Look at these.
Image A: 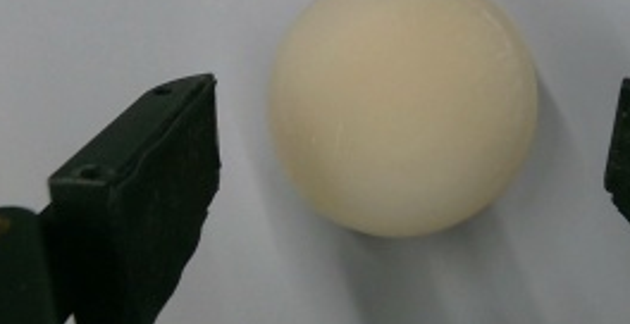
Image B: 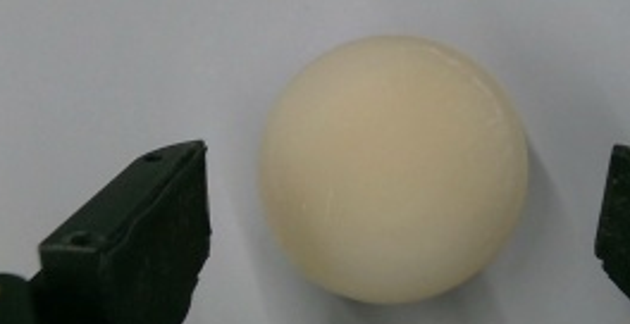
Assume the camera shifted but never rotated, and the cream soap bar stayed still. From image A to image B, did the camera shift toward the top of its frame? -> yes
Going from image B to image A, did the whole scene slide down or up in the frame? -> up
